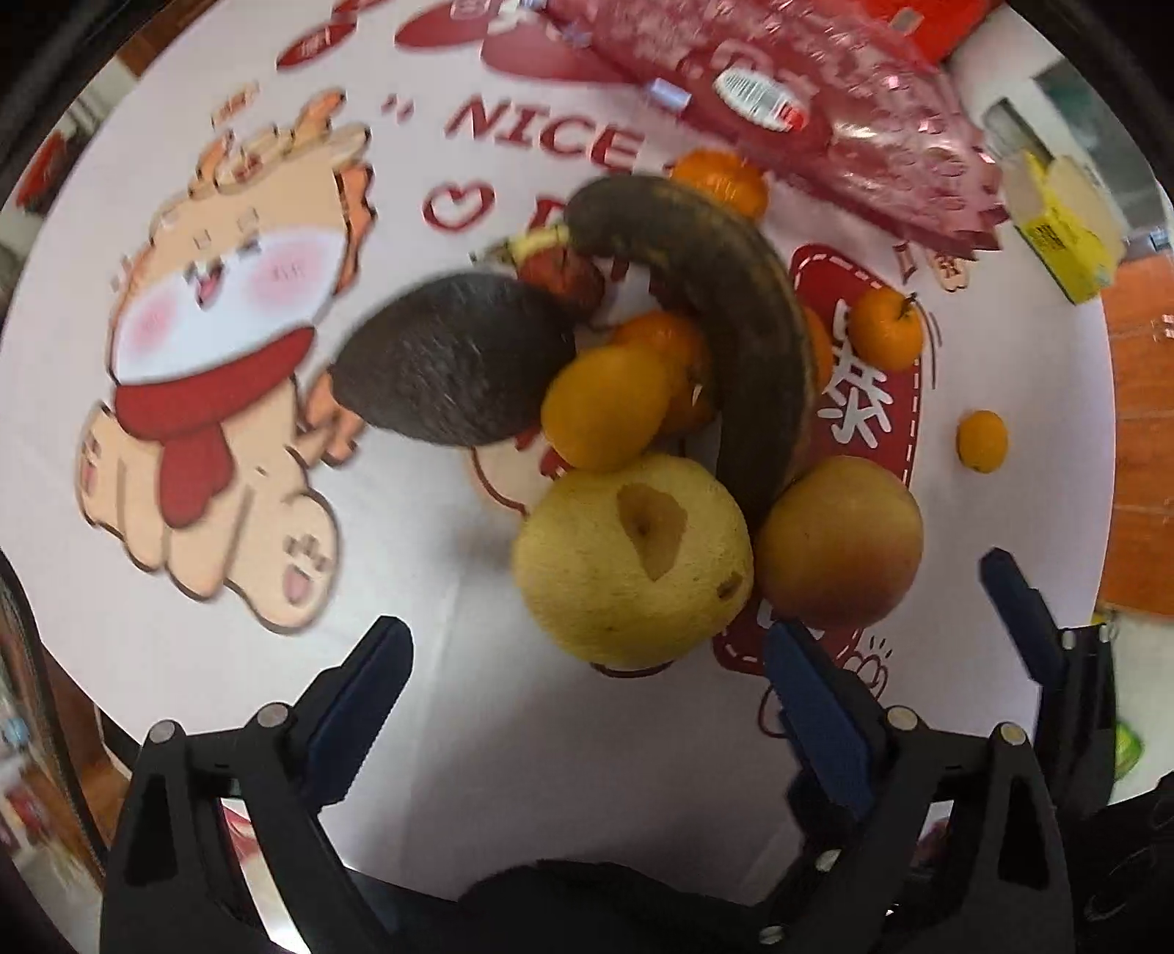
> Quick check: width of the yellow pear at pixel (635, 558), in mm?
Around 69 mm across.
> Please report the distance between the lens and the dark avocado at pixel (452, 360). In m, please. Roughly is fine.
0.12 m from the camera.
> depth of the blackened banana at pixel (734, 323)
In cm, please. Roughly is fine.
Looks like 12 cm.
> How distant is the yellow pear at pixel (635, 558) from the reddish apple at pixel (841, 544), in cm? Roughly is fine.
The distance is about 6 cm.
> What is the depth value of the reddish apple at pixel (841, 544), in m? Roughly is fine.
I'd say 0.12 m.
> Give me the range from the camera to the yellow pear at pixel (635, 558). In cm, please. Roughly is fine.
That's 12 cm.
